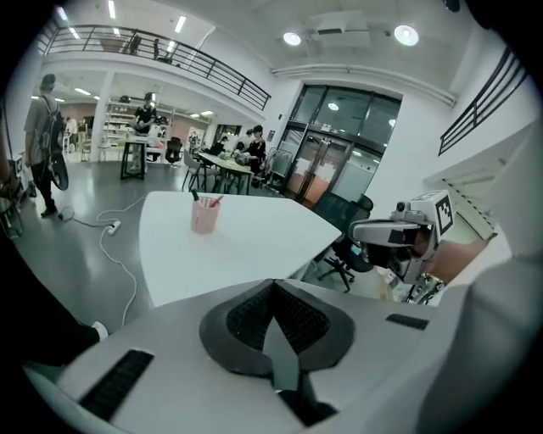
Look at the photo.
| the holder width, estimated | 3.1 inches |
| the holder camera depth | 14.5 inches |
